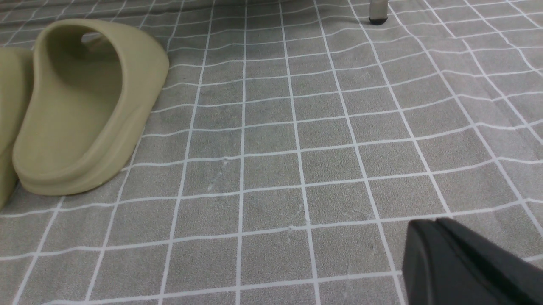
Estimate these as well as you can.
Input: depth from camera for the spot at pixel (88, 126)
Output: 36.2 centimeters
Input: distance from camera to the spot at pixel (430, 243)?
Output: 9.5 centimeters
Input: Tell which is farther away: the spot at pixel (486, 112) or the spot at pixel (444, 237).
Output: the spot at pixel (486, 112)
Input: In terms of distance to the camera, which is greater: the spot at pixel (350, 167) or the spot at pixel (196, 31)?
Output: the spot at pixel (196, 31)
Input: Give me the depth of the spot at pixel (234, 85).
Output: 40.6 centimeters
